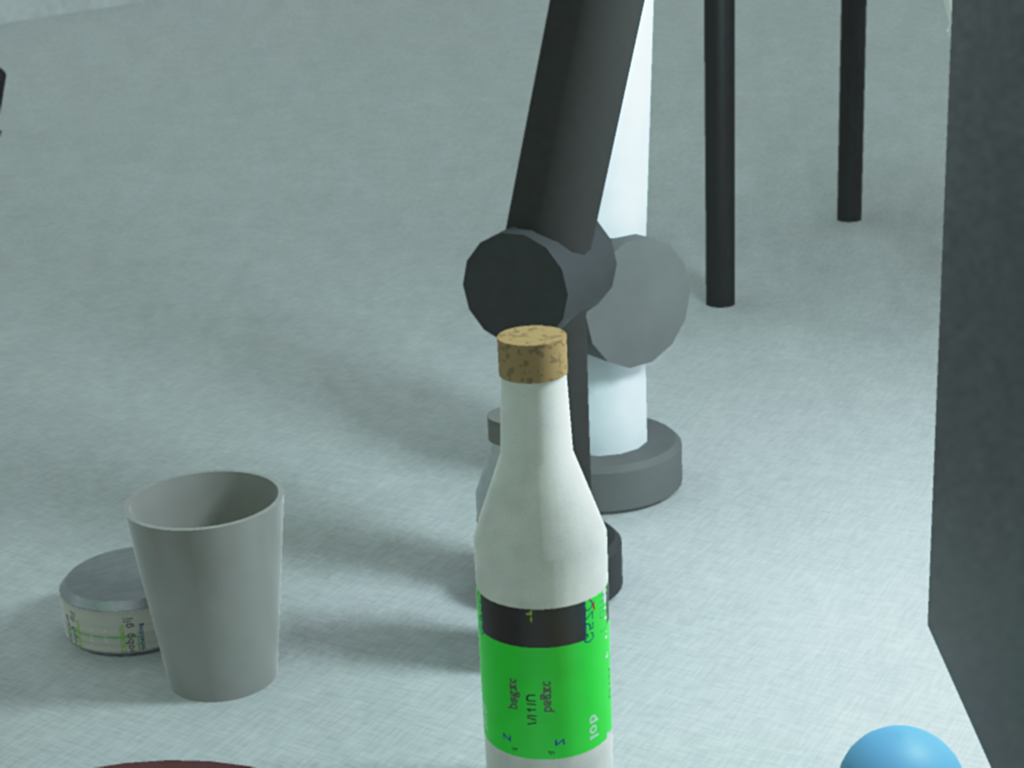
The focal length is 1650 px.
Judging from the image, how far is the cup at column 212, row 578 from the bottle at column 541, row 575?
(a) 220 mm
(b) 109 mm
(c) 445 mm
(a)
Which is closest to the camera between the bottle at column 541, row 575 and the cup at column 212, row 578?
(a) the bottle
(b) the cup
(a)
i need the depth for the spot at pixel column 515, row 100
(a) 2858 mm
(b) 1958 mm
(a)
